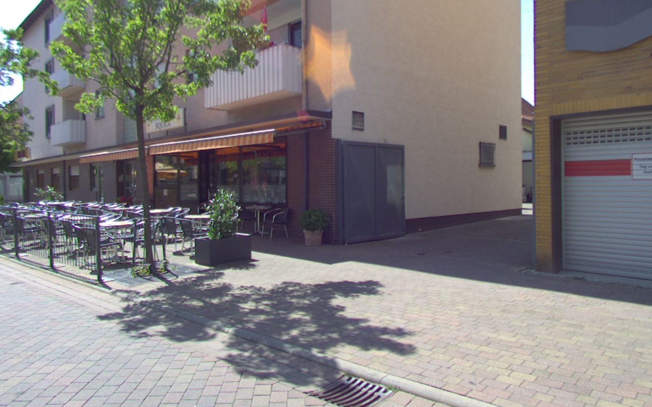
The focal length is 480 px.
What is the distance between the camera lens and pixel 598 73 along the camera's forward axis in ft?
22.8

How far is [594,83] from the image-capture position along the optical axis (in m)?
7.07

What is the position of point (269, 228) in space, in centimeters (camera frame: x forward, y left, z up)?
(1322, 155, -67)

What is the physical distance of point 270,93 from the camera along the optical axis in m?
11.9

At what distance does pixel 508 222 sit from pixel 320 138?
8.01 metres

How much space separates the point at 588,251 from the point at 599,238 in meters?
0.27

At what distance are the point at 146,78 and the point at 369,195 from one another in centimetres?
604

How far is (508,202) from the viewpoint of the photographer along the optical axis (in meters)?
17.5

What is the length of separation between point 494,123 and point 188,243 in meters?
11.1

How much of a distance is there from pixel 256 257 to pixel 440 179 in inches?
272

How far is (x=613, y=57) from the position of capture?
685cm

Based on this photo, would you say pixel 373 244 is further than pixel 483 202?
No

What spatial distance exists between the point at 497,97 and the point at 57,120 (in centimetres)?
2523

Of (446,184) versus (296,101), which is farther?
(446,184)

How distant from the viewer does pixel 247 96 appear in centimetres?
1258

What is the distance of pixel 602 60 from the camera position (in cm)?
692

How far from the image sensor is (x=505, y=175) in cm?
1734

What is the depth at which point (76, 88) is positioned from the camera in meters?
24.4

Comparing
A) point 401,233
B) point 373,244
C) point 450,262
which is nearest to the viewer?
point 450,262

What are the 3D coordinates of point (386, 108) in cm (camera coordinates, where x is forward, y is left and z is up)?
(1267, -162, 249)

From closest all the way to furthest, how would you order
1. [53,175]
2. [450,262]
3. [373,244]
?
[450,262] < [373,244] < [53,175]

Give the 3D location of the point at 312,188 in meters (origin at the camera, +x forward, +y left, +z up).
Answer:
(11.88, 0.33, 0.35)

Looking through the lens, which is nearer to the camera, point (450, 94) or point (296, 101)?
point (296, 101)
